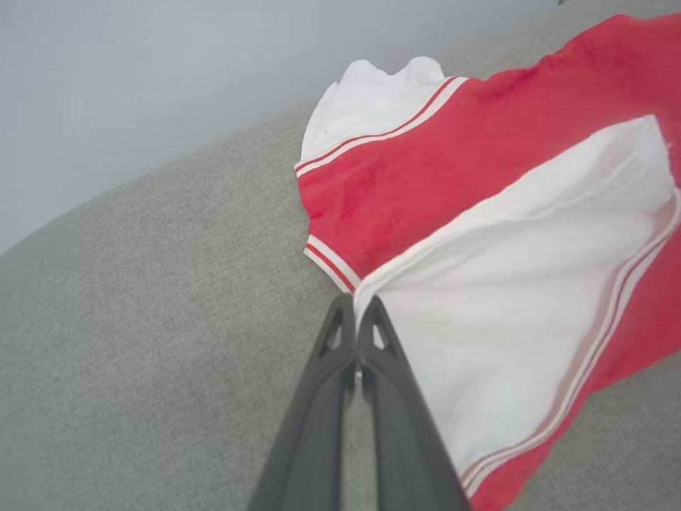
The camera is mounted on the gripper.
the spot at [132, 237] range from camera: 336 millimeters.
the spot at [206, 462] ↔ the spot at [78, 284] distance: 213 millimeters.
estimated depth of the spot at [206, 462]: 225 millimeters.
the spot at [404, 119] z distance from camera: 312 millimeters.
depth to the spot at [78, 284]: 328 millimeters.
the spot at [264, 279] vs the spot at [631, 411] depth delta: 89 millimeters.
